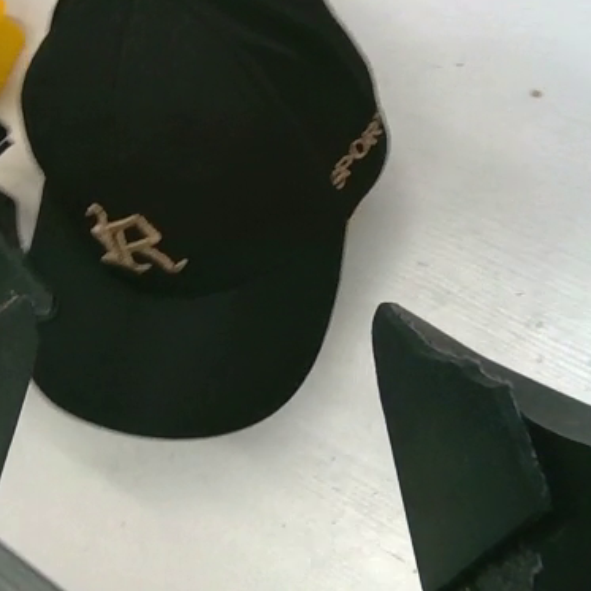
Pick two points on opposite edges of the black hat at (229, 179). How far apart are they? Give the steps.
Real span ≈ 16.6 cm
Opposite edges: (45, 188), (379, 173)
Apparent span = sqrt((379 - 45)^2 + (188 - 173)^2) = 334 px
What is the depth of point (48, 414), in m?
0.51
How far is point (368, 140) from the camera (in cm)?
30.1
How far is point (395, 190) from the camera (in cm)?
44.7
